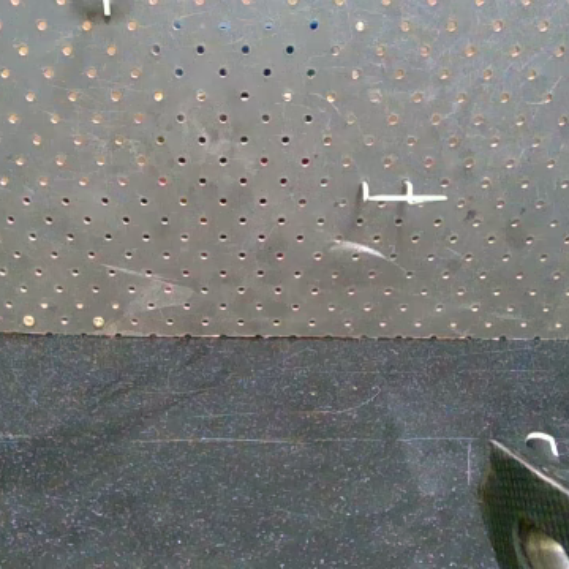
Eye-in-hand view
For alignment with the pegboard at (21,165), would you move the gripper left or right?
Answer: left
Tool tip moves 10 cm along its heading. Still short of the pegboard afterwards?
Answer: Yes
